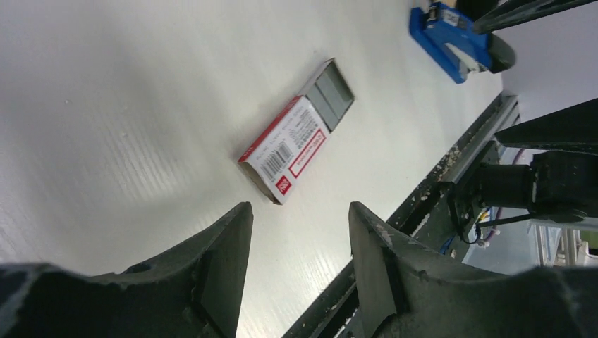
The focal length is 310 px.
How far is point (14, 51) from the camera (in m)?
0.12
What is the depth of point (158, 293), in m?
0.05
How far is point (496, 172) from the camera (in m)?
0.42
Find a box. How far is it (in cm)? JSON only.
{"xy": [279, 156], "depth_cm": 19.6}
